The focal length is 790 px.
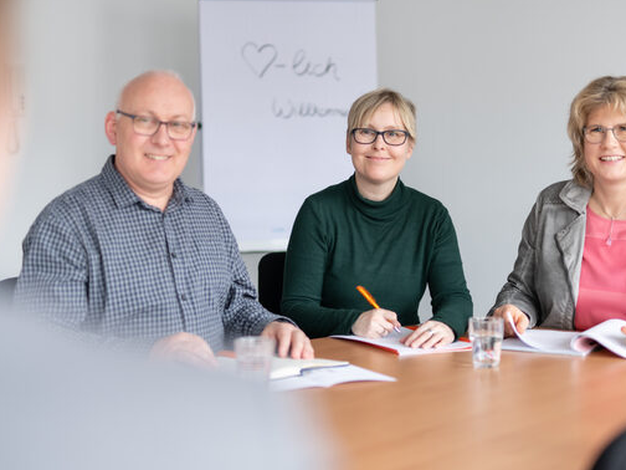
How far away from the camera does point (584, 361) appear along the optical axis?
1.73 meters

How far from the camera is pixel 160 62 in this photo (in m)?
4.13

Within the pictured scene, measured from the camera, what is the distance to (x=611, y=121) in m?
2.25

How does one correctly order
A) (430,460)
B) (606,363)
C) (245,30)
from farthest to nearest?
(245,30) > (606,363) > (430,460)

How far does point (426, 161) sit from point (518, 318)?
2303mm

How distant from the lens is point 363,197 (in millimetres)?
2555

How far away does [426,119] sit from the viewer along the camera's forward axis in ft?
13.9

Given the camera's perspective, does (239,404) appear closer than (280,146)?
Yes

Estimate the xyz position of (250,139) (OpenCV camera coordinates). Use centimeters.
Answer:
(-30, -45, 376)

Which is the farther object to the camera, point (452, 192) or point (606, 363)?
point (452, 192)

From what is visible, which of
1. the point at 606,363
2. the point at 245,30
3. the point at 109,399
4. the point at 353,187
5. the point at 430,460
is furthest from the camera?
the point at 245,30

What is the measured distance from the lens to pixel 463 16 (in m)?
4.20

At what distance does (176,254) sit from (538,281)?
106 cm

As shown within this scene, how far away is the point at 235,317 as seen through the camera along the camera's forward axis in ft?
7.03

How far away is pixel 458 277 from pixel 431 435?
4.28ft

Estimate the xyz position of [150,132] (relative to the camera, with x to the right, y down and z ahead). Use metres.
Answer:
(-0.42, -0.27, 2.06)

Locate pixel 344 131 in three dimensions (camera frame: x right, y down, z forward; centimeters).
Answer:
(15, -50, 379)

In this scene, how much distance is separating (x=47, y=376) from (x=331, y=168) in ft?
11.7

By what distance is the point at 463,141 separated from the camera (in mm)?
4226

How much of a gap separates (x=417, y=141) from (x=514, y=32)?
756mm

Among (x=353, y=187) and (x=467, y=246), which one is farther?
(x=467, y=246)

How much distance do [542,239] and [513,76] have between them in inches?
80.0

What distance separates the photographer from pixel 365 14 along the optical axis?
12.4ft
